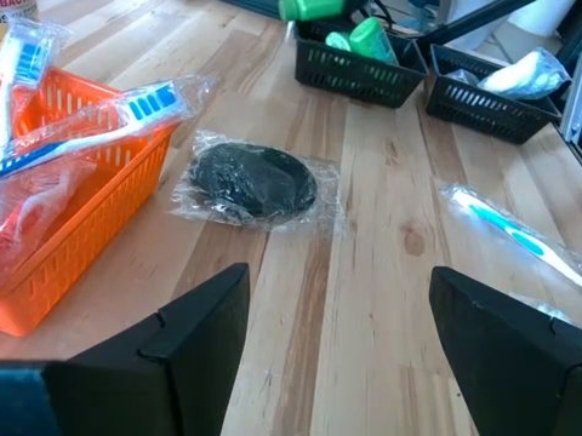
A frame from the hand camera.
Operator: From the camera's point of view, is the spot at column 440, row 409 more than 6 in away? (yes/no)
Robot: yes
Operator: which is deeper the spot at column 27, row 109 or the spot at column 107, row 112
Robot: the spot at column 27, row 109
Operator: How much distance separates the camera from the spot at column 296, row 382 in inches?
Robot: 8.1 in
